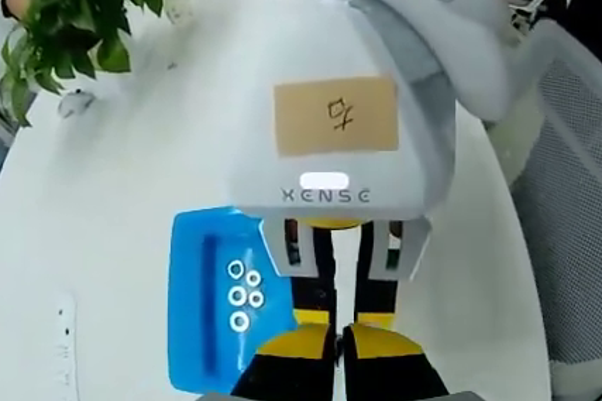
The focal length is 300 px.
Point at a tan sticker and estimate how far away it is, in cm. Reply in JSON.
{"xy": [341, 115], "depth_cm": 5.9}
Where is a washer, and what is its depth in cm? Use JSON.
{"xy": [238, 319], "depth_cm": 25.8}
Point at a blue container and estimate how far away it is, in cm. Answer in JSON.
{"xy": [216, 242], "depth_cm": 29.7}
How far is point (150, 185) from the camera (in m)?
0.343
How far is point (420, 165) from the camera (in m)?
0.061
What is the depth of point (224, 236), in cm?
29.7
